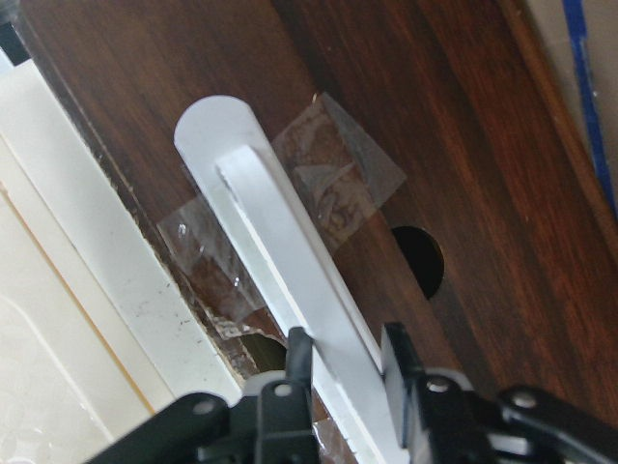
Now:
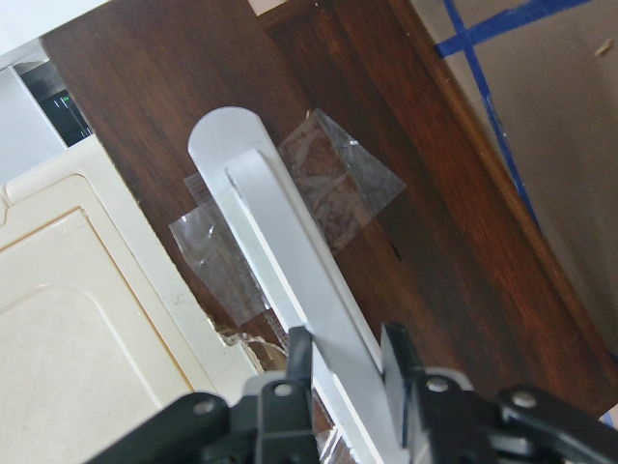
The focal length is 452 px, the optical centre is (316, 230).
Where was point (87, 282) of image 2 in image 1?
[9, 287]
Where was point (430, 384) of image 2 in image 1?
on the gripper
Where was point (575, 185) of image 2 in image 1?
out of view
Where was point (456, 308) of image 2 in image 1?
[509, 321]
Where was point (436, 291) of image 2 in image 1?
[487, 299]
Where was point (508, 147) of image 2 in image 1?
[596, 111]
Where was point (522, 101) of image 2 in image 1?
out of view
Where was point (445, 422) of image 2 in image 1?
on the gripper
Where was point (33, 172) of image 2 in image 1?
out of view
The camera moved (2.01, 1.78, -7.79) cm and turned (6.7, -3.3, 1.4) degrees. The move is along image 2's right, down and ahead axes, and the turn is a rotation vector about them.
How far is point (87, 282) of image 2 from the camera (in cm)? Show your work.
Same point in image 1: (9, 287)
Lens distortion: small
Without the rotation = (9, 287) rotated by (-6.7, 3.3, -1.4) degrees = (41, 346)
Parallax in y = 346 - 282 = 64 px
Pixels from centre = 346 - 230 = 116 px
Depth = (focal length * move down - pixels from centre * move ahead) / parallax = (452 * 1.78 - 116 * (-7.79)) / 64 = (804.56 - (-903.64)) / 64 = 1708.2 / 64 = 26.7 cm
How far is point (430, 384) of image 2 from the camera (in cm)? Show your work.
Same point in image 1: it moves with the camera, so can't triangulate
Depth by eye ≈ 11.0 cm
